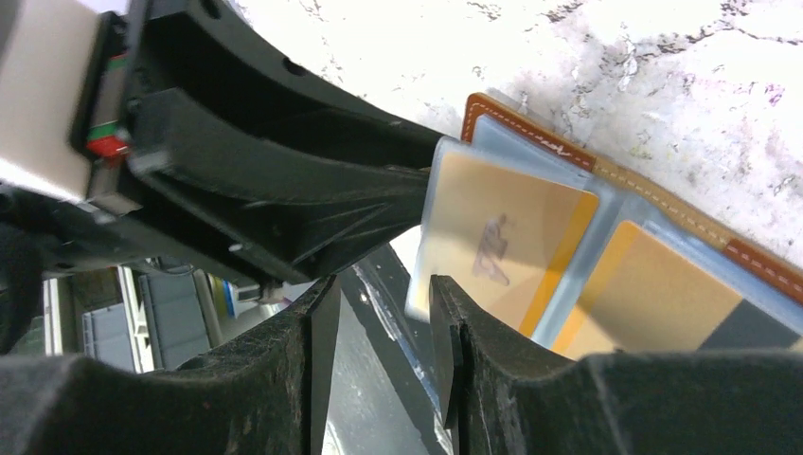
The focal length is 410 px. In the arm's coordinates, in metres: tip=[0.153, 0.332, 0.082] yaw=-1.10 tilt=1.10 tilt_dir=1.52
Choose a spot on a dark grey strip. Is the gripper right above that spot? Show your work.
Dark grey strip: at (748, 329)
Spot straight below the gripper: (463, 257)
Gap right in the picture ≈ 0.087 m
Gap up in the picture ≈ 0.013 m, after correcting for the viewing angle (in raw pixels, the point is below the landing spot)
Picture right, in the arm's axes = (cos(yaw), sin(yaw)) = (cos(-1.10), sin(-1.10)) = (0.454, -0.891)
Picture up, in the arm's axes = (-sin(yaw), cos(yaw)) = (0.891, 0.454)
Move = gap right × picture right + gap up × picture up = 0.087 × (0.454, -0.891) + 0.013 × (0.891, 0.454) = (0.051, -0.072) m
Goal = tip + move = (0.153, 0.332) + (0.051, -0.072) = (0.204, 0.260) m
Length of the move = √(0.051² + (-0.072)²) = 0.088 m
Lined up (within 0.02 m)? 0.088 ≥ 0.02, so no
